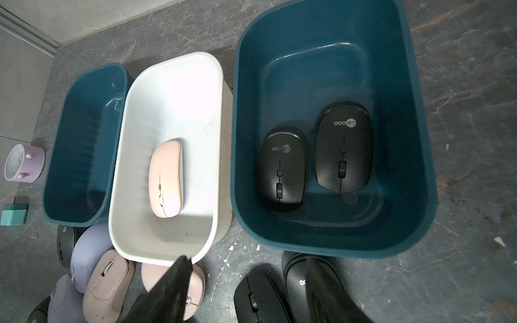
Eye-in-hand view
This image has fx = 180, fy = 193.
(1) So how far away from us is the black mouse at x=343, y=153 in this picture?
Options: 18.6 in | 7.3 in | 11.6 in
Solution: 7.3 in
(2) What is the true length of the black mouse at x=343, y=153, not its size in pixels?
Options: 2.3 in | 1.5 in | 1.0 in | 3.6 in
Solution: 3.6 in
